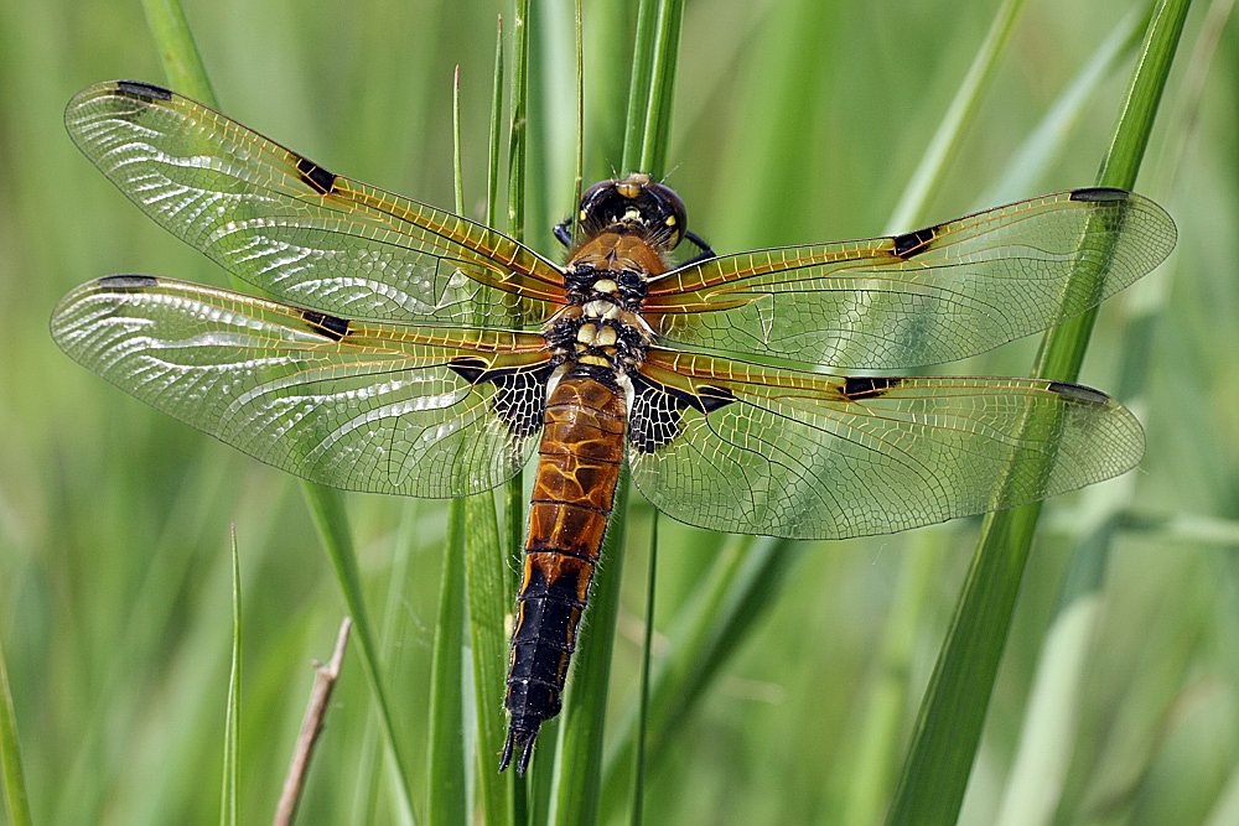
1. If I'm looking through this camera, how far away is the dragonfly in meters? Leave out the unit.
0.105
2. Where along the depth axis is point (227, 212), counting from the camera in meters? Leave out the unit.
0.099
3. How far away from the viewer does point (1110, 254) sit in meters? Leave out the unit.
0.089
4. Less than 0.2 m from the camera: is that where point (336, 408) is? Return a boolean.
true
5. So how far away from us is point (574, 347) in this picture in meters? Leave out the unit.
0.106
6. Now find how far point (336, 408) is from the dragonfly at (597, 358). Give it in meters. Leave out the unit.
0.018
